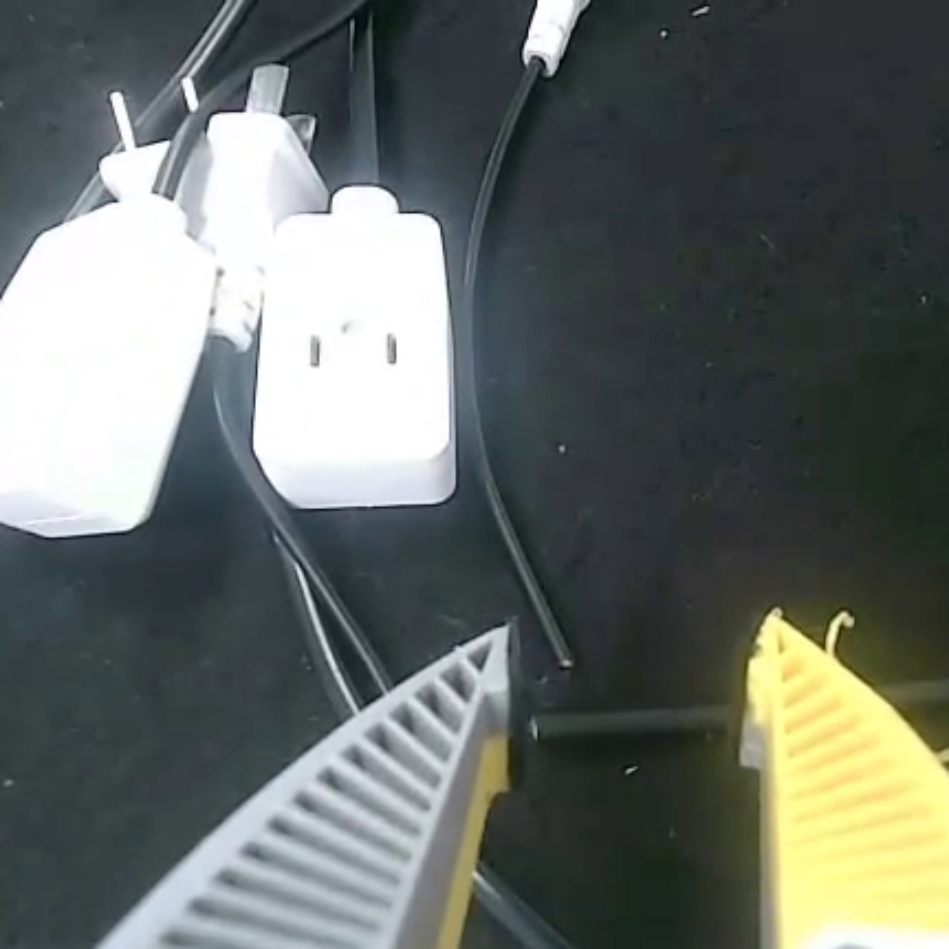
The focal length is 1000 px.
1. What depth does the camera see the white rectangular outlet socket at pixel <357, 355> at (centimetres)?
16.3 centimetres.
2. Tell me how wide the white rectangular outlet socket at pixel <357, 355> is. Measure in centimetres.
3.1 centimetres wide.
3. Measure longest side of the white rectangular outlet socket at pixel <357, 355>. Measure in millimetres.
close to 58 millimetres
